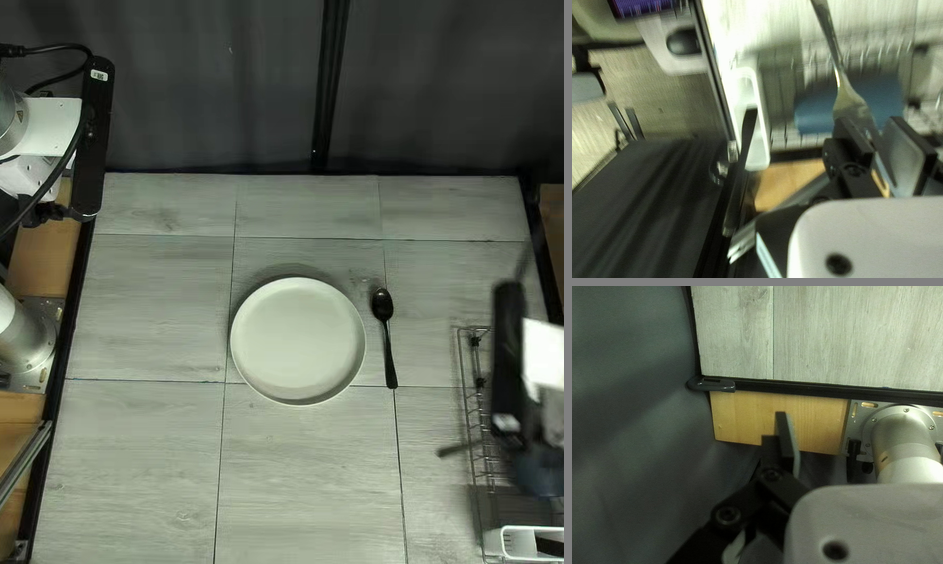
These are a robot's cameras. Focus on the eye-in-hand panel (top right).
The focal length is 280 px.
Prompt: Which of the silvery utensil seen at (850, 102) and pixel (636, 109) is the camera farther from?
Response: My answer is pixel (636, 109).

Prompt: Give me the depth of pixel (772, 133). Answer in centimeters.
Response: The depth is 54.3 centimeters.

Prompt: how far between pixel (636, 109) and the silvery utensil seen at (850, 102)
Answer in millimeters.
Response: They're about 1577 millimeters apart.

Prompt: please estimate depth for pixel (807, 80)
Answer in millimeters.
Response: It's roughly 479 millimeters from the lens.

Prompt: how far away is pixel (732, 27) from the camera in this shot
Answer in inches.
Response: Depth: 17.5 inches.

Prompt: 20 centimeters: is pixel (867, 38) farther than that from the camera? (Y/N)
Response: Y

